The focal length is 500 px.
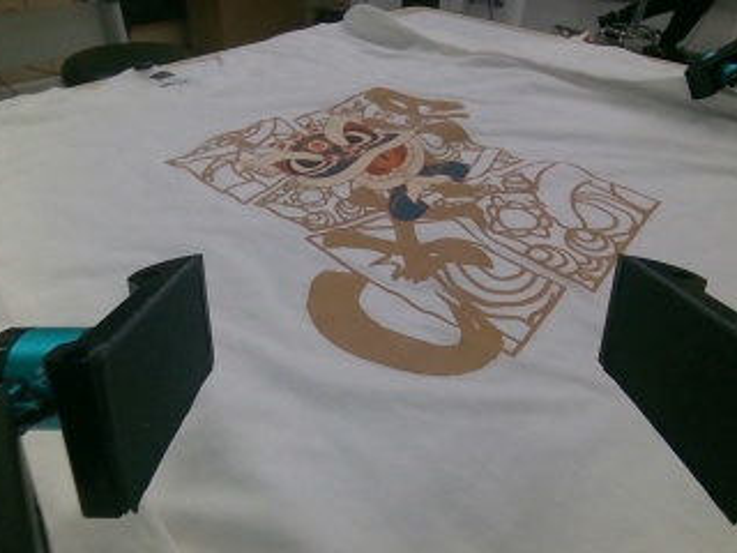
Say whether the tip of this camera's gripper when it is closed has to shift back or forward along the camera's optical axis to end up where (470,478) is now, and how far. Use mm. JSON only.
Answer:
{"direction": "forward", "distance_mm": 37}

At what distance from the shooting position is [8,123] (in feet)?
1.063

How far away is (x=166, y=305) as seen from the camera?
0.275 feet

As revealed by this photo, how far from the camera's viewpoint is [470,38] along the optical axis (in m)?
0.570

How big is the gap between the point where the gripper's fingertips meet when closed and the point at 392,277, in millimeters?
110

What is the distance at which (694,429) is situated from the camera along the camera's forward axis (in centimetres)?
7.9

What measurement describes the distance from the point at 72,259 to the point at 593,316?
0.228 m

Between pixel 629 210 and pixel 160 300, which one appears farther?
pixel 629 210

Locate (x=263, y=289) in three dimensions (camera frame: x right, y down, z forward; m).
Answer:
(-0.044, 0.005, 0.210)

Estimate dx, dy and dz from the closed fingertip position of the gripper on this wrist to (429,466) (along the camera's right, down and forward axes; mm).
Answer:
(10, 51, 38)

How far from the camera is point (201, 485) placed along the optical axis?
14.0 centimetres

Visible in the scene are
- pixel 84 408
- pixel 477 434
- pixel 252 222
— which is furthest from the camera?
pixel 252 222

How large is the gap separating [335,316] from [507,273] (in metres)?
0.085

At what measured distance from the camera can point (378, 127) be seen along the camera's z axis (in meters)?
0.351

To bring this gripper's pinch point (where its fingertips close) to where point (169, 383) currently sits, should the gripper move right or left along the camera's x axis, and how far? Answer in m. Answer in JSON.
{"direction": "left", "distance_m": 0.042}

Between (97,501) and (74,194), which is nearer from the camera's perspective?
(97,501)

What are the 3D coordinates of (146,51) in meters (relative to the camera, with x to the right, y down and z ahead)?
(-0.540, -0.546, 1.192)

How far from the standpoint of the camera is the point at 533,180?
0.997 feet

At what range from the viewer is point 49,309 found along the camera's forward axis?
0.632ft

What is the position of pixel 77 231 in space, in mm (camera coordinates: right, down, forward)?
(-140, -22, 236)

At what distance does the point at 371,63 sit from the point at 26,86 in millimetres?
2116

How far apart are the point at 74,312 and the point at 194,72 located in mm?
295

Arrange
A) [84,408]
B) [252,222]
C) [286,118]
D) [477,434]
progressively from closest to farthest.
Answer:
[84,408] → [477,434] → [252,222] → [286,118]

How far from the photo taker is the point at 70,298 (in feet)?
0.652

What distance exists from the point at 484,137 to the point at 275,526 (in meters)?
0.289

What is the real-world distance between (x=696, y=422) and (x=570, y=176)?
0.850ft
